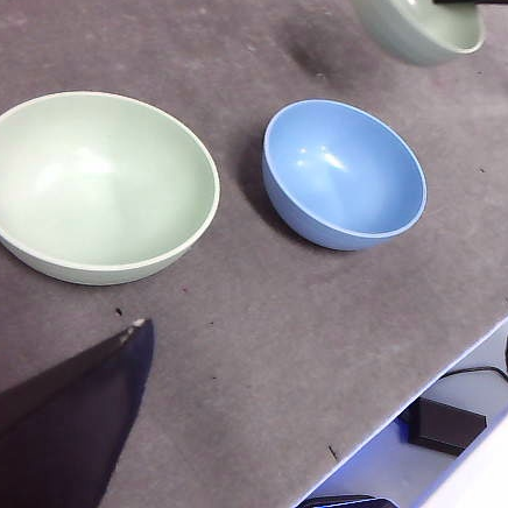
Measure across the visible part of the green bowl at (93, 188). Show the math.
Physical size ~ 13.8 cm
Opposite edges: (15, 106), (171, 263)
Apparent size = sqrt((171 - 15)**2 + (263 - 106)**2) = 221 px
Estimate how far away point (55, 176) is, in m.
0.359
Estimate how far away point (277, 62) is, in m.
0.548
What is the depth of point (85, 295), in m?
0.334
